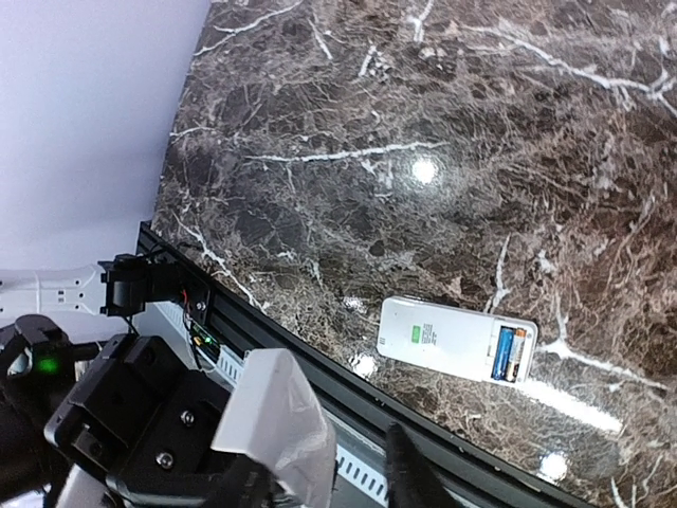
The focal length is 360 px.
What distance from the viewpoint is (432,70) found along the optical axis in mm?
306

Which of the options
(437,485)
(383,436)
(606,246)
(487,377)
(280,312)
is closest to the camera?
(437,485)

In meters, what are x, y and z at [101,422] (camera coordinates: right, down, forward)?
(-0.092, 0.068, 0.116)

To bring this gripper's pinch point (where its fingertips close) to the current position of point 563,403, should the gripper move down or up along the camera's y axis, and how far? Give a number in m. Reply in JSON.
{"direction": "down", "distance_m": 0.067}

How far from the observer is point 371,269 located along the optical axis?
348mm

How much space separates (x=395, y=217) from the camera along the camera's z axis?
0.333 m

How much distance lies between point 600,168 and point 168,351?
0.309 m

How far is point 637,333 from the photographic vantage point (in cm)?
19.9

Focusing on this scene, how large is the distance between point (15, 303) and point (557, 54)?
25.03 inches

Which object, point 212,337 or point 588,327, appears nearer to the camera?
point 588,327

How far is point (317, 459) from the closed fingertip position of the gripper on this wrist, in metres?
0.017

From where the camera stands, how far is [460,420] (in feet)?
0.942

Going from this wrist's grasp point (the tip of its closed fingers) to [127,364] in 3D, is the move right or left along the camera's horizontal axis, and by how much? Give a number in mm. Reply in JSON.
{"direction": "left", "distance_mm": 85}

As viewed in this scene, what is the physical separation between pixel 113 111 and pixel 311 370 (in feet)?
1.889

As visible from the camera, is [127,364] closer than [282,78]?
Yes

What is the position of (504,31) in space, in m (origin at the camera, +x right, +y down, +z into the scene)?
(0.159, -0.202, 0.259)

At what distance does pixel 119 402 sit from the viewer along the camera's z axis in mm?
125

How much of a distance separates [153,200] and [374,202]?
535mm

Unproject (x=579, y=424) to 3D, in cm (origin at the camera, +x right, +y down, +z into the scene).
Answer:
(20.2, 13.7, 22.2)

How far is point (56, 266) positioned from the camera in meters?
0.560

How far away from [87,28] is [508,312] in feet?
2.485

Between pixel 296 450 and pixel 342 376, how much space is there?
28.4 centimetres

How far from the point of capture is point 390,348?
12.37 inches

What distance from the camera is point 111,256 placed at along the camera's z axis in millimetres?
648

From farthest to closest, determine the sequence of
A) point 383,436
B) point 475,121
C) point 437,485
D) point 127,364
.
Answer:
point 383,436 > point 475,121 > point 127,364 > point 437,485

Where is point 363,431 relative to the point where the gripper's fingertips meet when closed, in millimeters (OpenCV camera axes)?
(36, 133, 255)

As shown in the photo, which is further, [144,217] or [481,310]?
[144,217]
